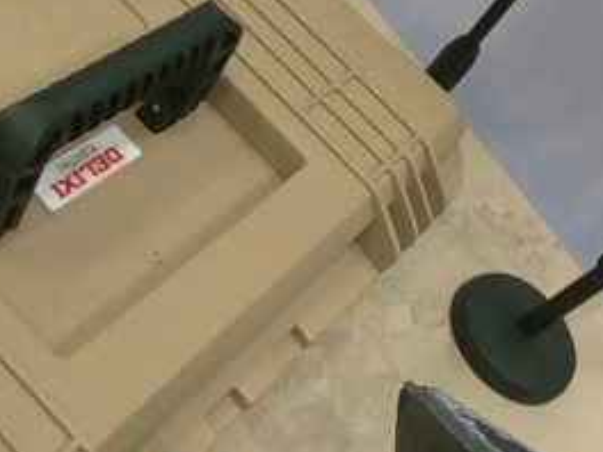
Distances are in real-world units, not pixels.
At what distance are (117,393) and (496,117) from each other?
672 mm

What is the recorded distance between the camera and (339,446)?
65.7 cm

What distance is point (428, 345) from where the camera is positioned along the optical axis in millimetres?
749

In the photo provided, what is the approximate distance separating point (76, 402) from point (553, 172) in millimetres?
678

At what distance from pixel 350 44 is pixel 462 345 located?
0.32 m

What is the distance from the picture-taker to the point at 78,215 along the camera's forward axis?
0.40m

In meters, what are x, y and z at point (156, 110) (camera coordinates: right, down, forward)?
(-0.067, -0.052, 0.442)

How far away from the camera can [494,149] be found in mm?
962

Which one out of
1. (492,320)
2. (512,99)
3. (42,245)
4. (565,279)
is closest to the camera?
(42,245)

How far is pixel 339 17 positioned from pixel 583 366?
1.376ft

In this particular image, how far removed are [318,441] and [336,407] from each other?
3.3 cm

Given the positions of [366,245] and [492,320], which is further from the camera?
[492,320]

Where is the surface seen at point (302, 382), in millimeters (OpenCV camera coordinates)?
(-1, 106, 672)

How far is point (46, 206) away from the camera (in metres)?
0.39

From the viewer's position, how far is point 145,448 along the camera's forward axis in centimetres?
36.5

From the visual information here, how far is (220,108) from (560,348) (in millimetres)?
432

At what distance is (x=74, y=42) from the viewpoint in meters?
0.43

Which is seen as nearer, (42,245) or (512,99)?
(42,245)

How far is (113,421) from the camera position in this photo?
33.7cm

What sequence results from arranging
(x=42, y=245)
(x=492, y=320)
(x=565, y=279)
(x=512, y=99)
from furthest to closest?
1. (x=512, y=99)
2. (x=565, y=279)
3. (x=492, y=320)
4. (x=42, y=245)

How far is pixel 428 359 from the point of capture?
741 millimetres

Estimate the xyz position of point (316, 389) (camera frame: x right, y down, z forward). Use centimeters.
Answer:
(0.8, 11.1, 67.4)
